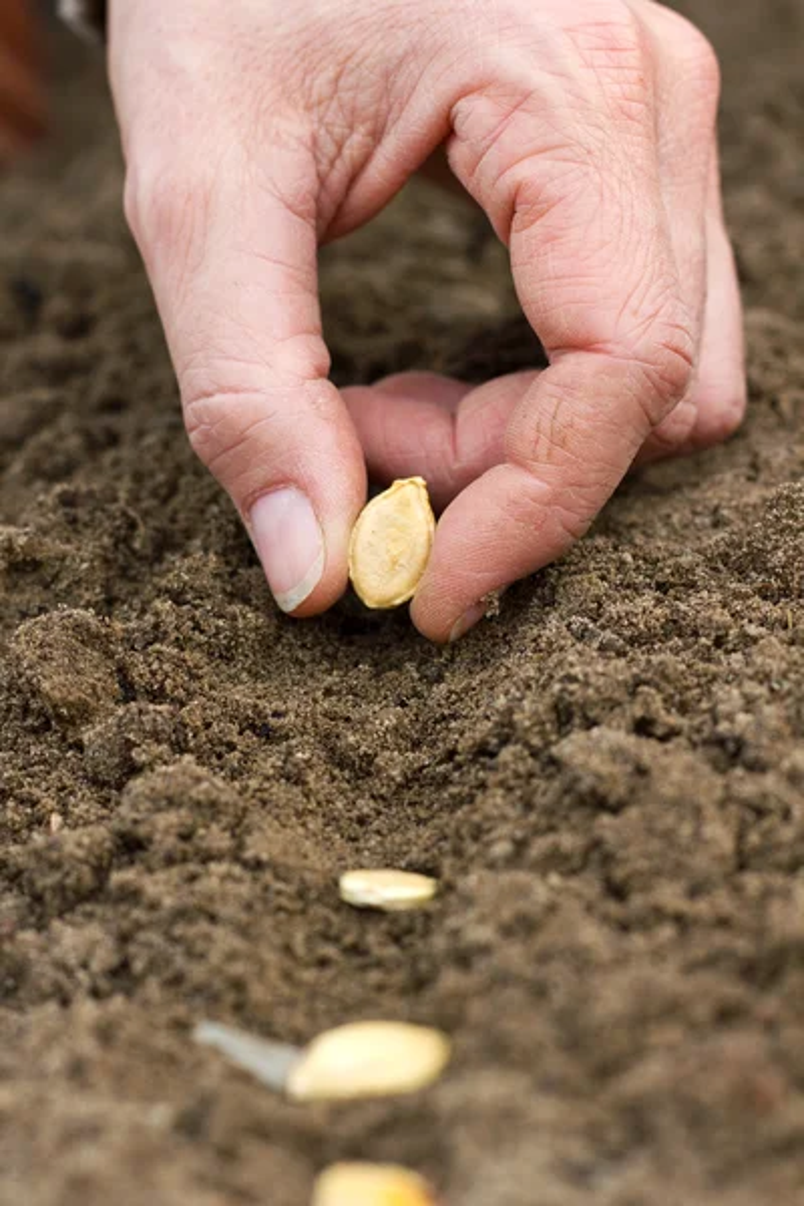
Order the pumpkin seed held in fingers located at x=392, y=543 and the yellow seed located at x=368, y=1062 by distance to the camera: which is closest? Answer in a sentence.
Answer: The yellow seed is nearer.
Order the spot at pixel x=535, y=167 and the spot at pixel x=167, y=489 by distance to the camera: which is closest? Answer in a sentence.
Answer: The spot at pixel x=535, y=167 is nearer.
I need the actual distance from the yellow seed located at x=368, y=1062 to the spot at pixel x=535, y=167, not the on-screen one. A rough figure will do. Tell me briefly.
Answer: 126 millimeters
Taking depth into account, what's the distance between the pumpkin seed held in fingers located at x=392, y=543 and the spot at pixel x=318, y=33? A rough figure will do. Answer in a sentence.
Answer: It comes to 79 millimeters.
